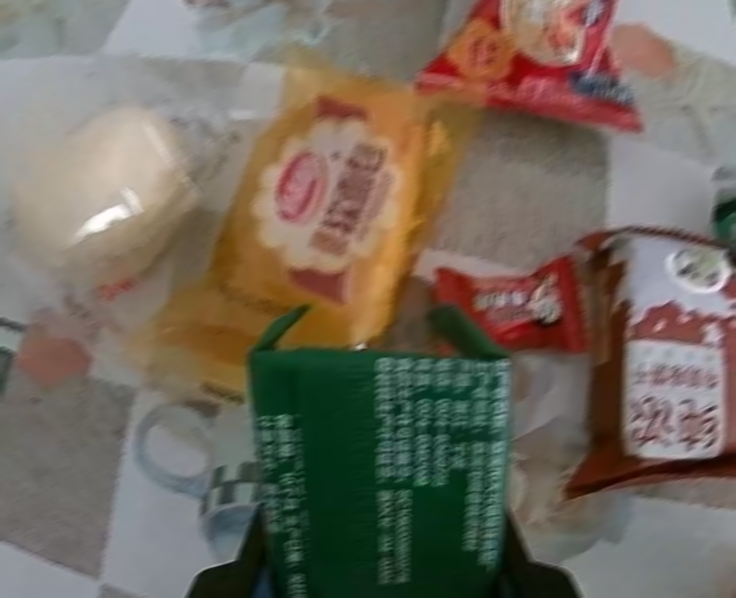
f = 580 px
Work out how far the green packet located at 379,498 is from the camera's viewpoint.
Roughly 8.4 centimetres from the viewpoint.
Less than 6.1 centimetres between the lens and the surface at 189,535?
No.
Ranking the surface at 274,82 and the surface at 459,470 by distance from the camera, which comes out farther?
The surface at 274,82 is the farther one.
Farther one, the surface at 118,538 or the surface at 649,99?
It's the surface at 649,99.
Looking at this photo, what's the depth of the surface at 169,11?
Roughly 20.8 centimetres.
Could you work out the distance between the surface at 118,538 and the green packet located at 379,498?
It's about 10.7 centimetres.
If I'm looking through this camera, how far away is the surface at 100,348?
I'd estimate 16.6 centimetres.
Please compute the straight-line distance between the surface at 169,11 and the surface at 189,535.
About 19.9 centimetres.
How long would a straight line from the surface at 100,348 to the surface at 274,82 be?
About 10.8 centimetres.
